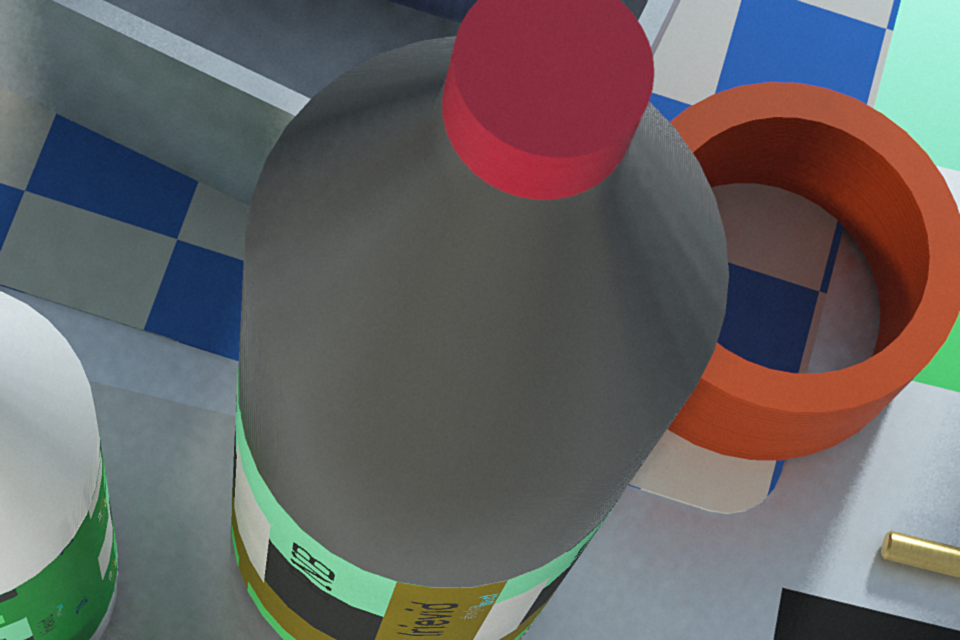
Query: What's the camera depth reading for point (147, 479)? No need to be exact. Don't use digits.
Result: sixty-two centimetres
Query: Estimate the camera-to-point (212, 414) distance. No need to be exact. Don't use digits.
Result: sixty-three centimetres
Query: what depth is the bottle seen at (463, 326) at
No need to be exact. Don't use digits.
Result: thirty-six centimetres
